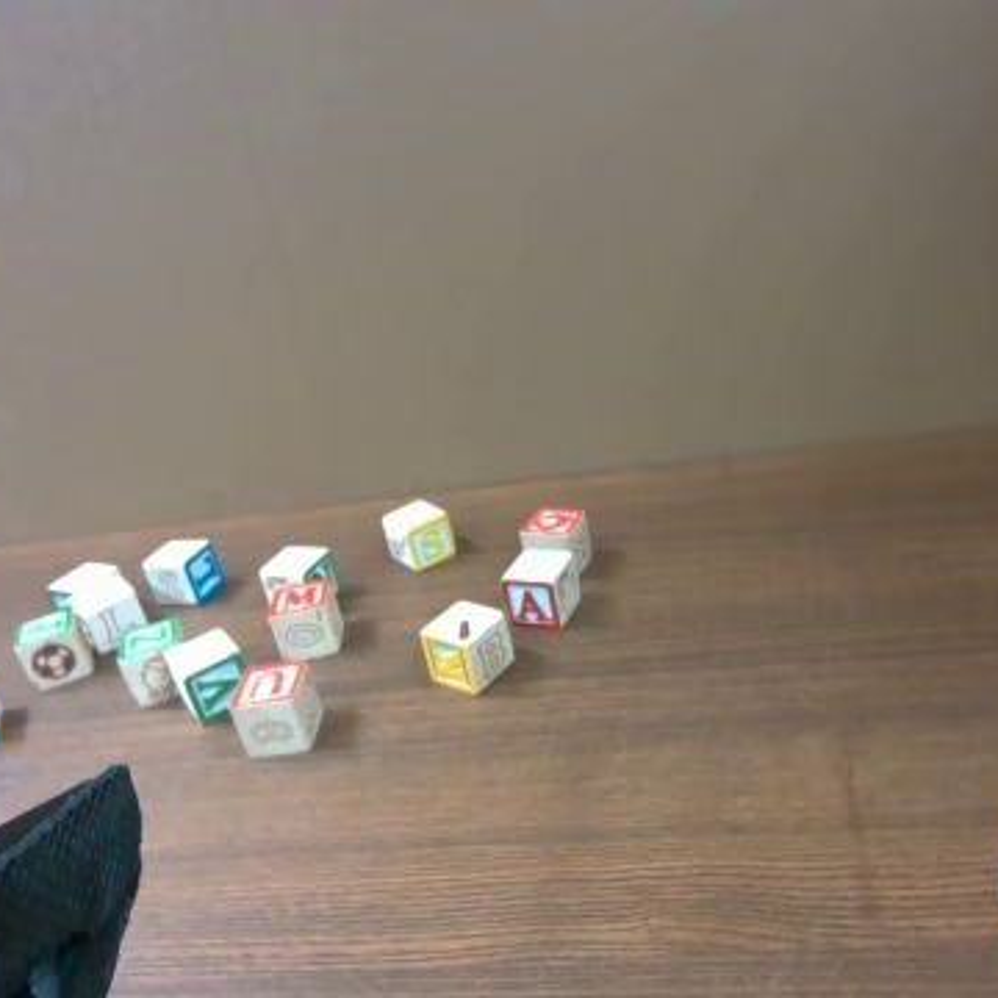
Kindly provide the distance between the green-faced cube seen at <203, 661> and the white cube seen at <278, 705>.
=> roughly 6.1 cm
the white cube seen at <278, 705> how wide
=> roughly 3.9 cm
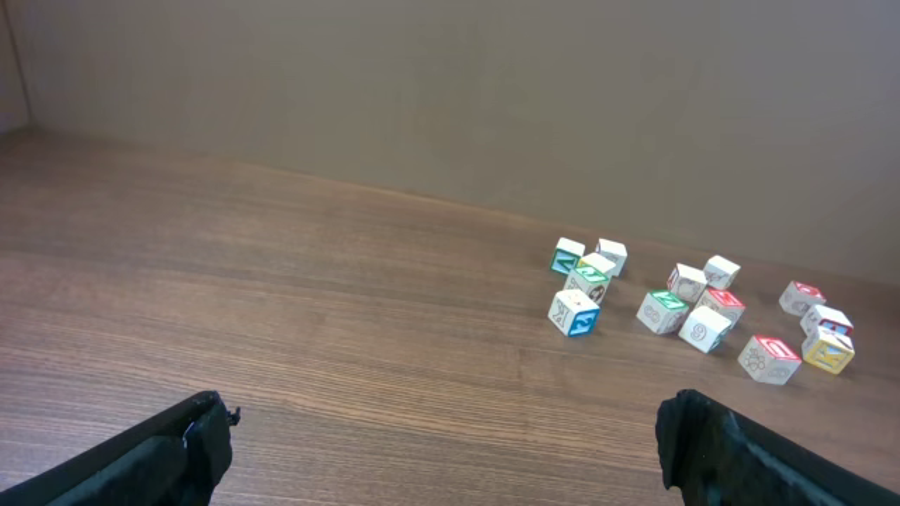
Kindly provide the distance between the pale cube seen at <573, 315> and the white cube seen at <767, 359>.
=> roughly 17.7 cm
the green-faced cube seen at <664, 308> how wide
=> roughly 4.1 cm
